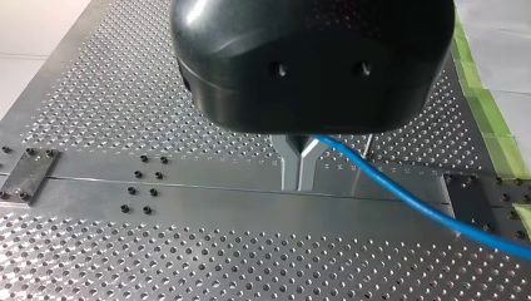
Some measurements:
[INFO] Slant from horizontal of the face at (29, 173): 1 deg
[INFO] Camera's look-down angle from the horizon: 47 deg
